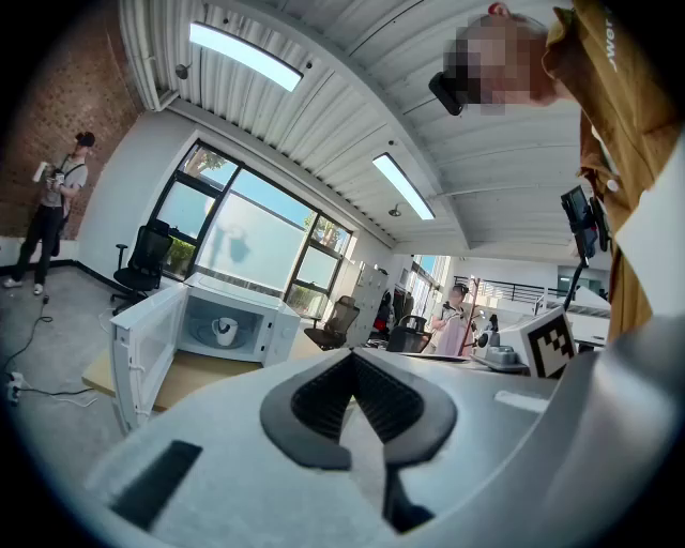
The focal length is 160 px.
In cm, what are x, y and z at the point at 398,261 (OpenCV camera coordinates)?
(148.3, -31.8, 433.1)

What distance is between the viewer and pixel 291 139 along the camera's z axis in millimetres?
1904

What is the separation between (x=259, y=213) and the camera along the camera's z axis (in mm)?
2576

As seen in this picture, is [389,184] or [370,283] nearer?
[389,184]

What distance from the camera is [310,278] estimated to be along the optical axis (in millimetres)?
3251

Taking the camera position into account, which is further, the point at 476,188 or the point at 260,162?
the point at 260,162

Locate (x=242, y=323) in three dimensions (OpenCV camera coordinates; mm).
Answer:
(-466, 230, 645)

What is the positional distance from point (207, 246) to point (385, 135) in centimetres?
300.0

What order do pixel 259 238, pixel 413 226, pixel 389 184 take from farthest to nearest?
pixel 413 226, pixel 259 238, pixel 389 184

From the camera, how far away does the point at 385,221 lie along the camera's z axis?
10.914 feet

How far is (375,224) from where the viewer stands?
11.783 ft

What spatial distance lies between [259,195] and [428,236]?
3.444m

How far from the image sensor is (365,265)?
3.104 m

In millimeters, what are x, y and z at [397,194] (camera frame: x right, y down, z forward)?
(846, -1272, 2381)

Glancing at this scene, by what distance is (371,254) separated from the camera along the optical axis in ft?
12.268

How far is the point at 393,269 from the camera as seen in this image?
13.900 ft

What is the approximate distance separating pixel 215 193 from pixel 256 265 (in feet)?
4.731

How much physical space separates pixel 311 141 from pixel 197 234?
227.0 cm

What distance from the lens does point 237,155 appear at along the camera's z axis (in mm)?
2060

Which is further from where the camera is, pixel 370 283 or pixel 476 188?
pixel 370 283

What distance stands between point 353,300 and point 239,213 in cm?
245.1

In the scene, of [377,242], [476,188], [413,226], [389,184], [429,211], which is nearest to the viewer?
[476,188]

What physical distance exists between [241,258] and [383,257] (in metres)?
3.131
